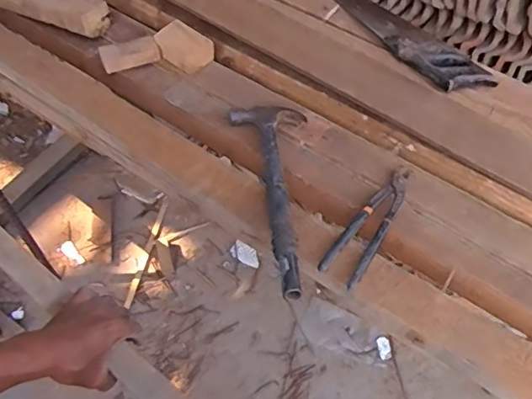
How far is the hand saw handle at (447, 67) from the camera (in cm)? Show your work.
Opposite edges: (383, 39), (497, 84)
True span across the line of sight ≈ 18.0 cm
Span in the image = √((497 - 383)² + (84 - 39)²) = 123 px
Focal length ≈ 530 px
Distance = focal length × true span / span in the image = 530 × 18.0 / 123 = 77.6 cm
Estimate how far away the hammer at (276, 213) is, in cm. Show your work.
Opposite edges: (286, 107), (286, 298)
True span across the line of sight ≈ 24.3 cm
Span in the image = 298 - 107 = 191 px
Distance = focal length × true span / span in the image = 530 × 24.3 / 191 = 67.4 cm
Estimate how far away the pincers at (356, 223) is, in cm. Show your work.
Opposite edges: (409, 170), (319, 270)
True span across the line of sight ≈ 17.1 cm
Span in the image = √((409 - 319)² + (270 - 170)²) = 135 px
Distance = focal length × true span / span in the image = 530 × 17.1 / 135 = 67.1 cm
